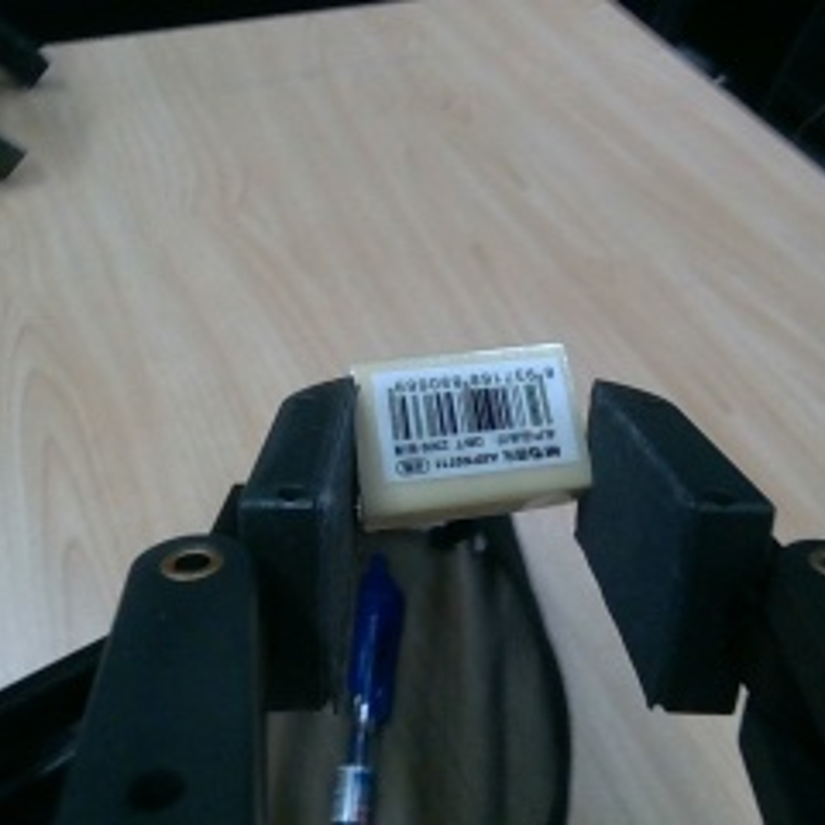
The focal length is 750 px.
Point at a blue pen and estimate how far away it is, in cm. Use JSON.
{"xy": [379, 596], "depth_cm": 26.4}
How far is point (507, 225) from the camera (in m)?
0.412
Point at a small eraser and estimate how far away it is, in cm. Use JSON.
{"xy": [472, 438], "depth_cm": 10.0}
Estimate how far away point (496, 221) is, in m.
0.413
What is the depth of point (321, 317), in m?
0.356
